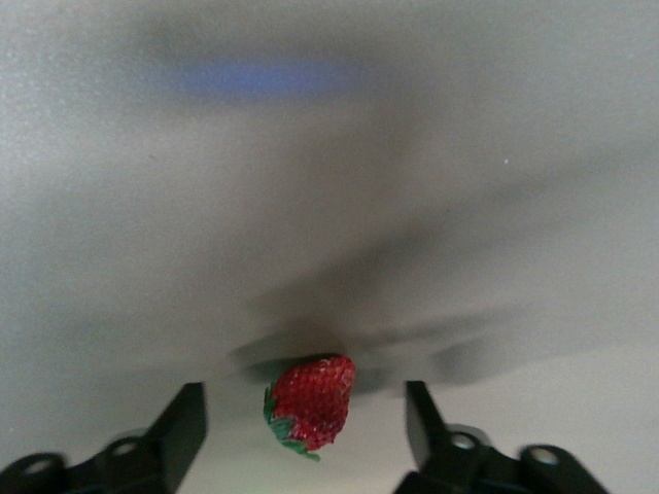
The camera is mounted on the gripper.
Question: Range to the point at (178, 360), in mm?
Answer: It's 160 mm away.

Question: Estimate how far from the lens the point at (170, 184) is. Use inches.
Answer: I'd estimate 4.7 in.

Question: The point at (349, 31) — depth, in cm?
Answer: It's about 9.5 cm away.

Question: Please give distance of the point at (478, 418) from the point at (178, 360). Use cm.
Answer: I get 13.0 cm.

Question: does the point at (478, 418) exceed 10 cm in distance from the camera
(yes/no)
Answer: Yes.

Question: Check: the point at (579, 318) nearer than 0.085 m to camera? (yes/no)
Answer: No.

